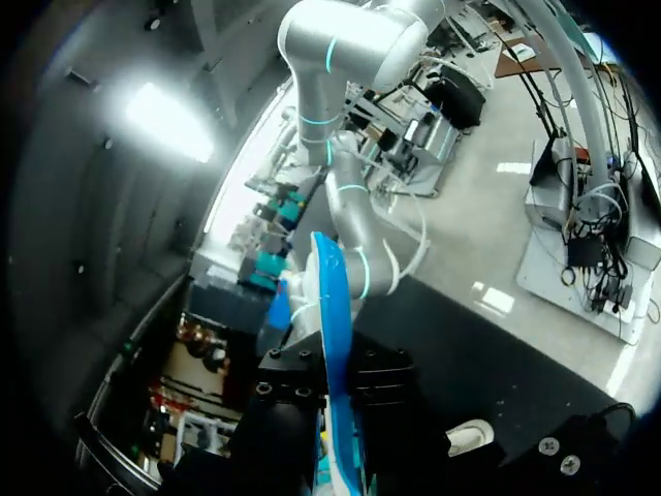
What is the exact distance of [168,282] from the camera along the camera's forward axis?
12.988 ft

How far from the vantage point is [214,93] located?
2.550 meters

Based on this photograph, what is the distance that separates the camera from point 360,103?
162.5cm

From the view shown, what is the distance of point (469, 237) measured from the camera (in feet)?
4.168

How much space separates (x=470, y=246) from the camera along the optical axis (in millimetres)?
1235

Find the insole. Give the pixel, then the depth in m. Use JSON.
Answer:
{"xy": [331, 330], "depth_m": 0.095}

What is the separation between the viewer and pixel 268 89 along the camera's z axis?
4347 mm

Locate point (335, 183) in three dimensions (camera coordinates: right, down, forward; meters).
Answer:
(-0.010, -0.149, 0.432)

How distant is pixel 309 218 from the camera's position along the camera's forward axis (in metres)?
2.020

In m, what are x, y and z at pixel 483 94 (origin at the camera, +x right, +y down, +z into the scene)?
(1.502, -1.690, 1.424)

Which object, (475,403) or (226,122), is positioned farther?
(226,122)

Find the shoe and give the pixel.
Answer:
[471, 436]

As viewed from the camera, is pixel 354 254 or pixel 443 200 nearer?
pixel 354 254

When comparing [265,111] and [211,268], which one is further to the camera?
[211,268]

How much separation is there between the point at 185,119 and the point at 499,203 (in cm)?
282.8

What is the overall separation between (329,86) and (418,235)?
4.576 feet

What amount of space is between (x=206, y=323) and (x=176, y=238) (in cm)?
308.1

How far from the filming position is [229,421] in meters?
1.777

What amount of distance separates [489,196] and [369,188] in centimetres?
186.6
